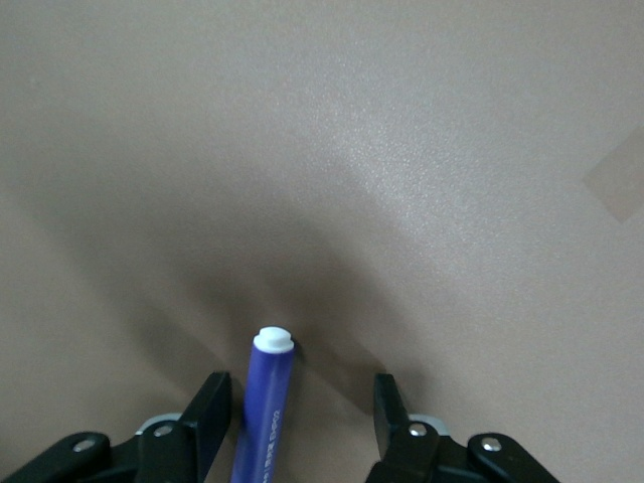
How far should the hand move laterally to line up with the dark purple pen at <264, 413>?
Left 1.2 cm
